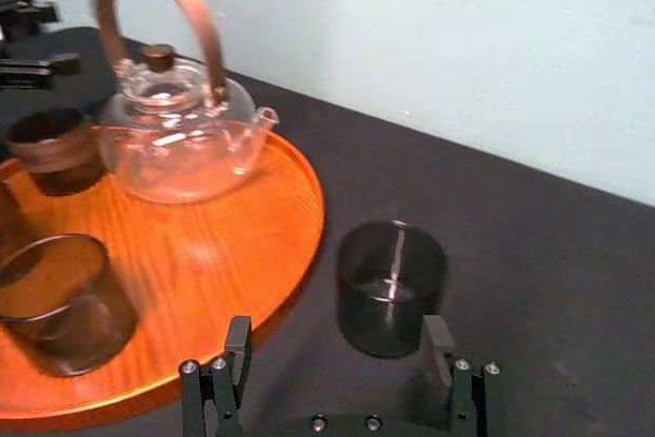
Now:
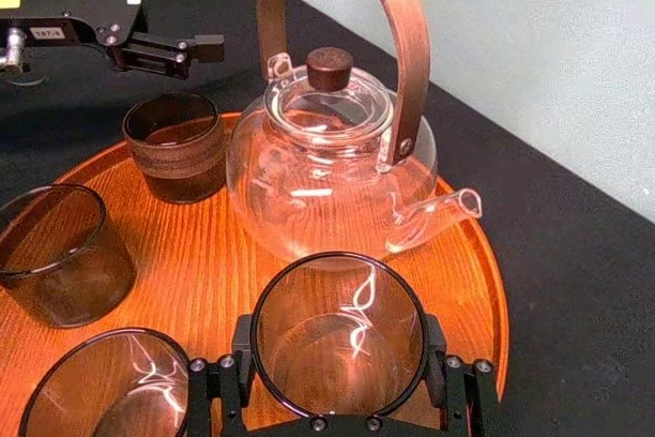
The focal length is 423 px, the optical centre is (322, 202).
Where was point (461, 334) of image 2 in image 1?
[297, 212]
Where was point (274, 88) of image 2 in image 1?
[125, 83]
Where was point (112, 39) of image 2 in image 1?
out of view
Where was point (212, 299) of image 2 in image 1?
[114, 242]
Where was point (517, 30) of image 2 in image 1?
[297, 25]
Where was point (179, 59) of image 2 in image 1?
[43, 73]
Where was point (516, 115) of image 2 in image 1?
[316, 85]
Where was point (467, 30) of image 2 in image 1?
[267, 33]
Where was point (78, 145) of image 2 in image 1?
out of view
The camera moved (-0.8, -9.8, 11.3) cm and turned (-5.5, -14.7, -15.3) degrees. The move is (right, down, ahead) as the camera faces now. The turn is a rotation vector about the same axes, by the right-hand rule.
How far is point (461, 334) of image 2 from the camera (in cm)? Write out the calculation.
Match in image 1: (297, 212)
Lens distortion: small
Without the rotation = (297, 212) rotated by (5.5, 14.7, 15.3) degrees = (409, 179)
Shift in y = 179 - 334 = -155 px
Pixels from centre = 179 - 202 = -23 px
Depth = (focal length * move down - pixels from centre * move ahead) / shift = (423 * (-9.8) - (-23) * 11.3) / (-155) = (-4145.4 - (-259.9)) / (-155) = -3885.5 / (-155) = 25.1 cm
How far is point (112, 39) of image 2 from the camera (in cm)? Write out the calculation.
Match in image 1: out of view, so can't triangulate
Estimated depth ~ 26.3 cm
